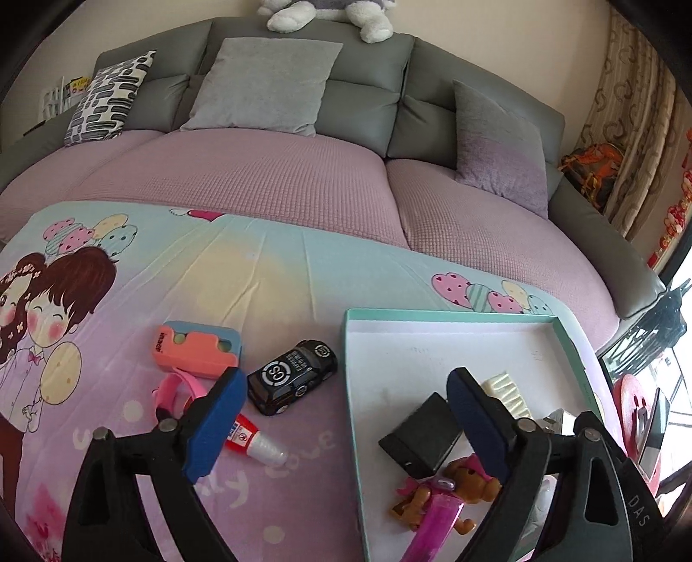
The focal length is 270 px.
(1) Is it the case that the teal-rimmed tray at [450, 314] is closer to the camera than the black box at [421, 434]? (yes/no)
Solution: no
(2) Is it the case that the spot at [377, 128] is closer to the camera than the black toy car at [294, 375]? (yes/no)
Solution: no
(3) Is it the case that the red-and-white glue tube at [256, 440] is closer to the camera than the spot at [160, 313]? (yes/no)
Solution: yes
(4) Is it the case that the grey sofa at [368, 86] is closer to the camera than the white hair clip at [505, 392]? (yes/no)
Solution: no
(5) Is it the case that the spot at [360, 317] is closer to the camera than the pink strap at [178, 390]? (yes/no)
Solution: no
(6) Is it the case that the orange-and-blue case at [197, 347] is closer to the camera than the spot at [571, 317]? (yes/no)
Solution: yes
